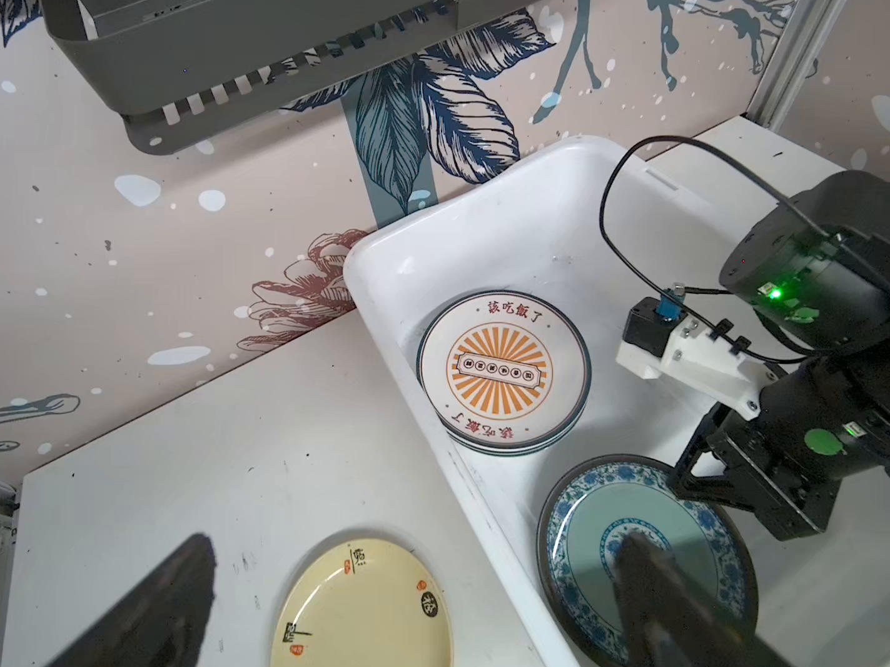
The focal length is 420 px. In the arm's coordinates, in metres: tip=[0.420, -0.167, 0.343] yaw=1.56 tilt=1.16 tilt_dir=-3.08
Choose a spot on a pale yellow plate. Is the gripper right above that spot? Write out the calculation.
Pale yellow plate: at (362, 639)
Where the gripper would land: (473, 649)
Offset right in the picture ~ -0.093 m
Offset up in the picture ~ 0.008 m
Picture right, in the arm's axes = (cos(yaw), sin(yaw)) = (cos(1.56), sin(1.56)) = (0.011, 1.000)
Picture up, in the arm's axes = (-sin(yaw), cos(yaw)) = (-1.000, 0.011)
Move = offset right * picture right + offset up * picture up = -0.093 * (0.011, 1.000) + 0.008 * (-1.000, 0.011) = (-0.009, -0.093) m
Target = tip + move = (0.420, -0.167) + (-0.009, -0.093) = (0.411, -0.260) m
Distance to move = sqrt((-0.009)**2 + (-0.093)**2) = 0.093 m
Lined up (within 0.02 m)? 0.093 >= 0.02, so no
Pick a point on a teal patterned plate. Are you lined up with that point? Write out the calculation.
Teal patterned plate: at (612, 498)
Where the gripper would land: (473, 649)
Offset right in the picture ~ 0.131 m
Offset up in the picture ~ 0.094 m
Picture right, in the arm's axes = (cos(yaw), sin(yaw)) = (cos(1.56), sin(1.56)) = (0.011, 1.000)
Picture up, in the arm's axes = (-sin(yaw), cos(yaw)) = (-1.000, 0.011)
Move = offset right * picture right + offset up * picture up = 0.131 * (0.011, 1.000) + 0.094 * (-1.000, 0.011) = (-0.093, 0.132) m
Target = tip + move = (0.420, -0.167) + (-0.093, 0.132) = (0.327, -0.035) m
Distance to move = sqrt((-0.093)**2 + 0.132**2) = 0.161 m
Lined up (within 0.02 m)? 0.161 >= 0.02, so no
